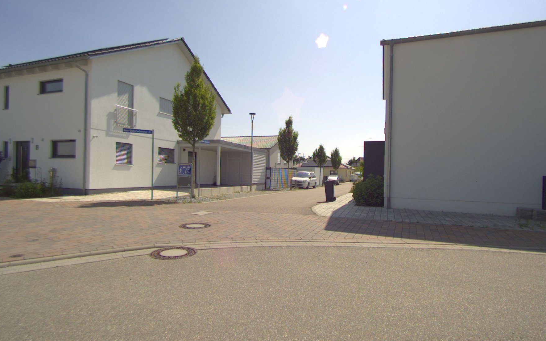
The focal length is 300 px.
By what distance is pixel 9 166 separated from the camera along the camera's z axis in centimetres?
1607

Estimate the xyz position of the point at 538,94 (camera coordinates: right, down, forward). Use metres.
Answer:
(8.58, -2.35, 9.92)

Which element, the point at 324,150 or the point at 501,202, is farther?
the point at 324,150

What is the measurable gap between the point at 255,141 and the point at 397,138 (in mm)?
40681

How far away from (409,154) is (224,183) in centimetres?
1514

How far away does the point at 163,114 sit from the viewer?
1858cm

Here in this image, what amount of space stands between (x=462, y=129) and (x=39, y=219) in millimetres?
12958

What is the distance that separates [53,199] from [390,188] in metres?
12.7

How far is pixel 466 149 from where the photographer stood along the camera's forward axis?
1059 centimetres

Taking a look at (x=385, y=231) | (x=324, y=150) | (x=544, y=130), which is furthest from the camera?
(x=324, y=150)

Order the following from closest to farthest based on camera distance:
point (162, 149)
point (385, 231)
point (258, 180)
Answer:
point (385, 231) < point (162, 149) < point (258, 180)

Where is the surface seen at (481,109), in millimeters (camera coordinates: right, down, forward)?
(7119, -1995, 10445)

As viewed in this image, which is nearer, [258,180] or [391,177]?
[391,177]

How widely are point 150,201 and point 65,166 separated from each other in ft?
19.0

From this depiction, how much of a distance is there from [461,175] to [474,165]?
0.52 meters

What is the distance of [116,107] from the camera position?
1548 centimetres

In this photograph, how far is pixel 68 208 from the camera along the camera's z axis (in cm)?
900

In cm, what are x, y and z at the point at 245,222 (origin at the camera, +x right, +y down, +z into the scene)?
(-70, 127, 771)

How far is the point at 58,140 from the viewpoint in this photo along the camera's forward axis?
49.0 ft

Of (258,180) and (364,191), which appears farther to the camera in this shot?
(258,180)

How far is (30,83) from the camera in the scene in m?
15.4

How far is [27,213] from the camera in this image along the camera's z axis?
26.3ft

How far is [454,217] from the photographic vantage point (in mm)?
9018
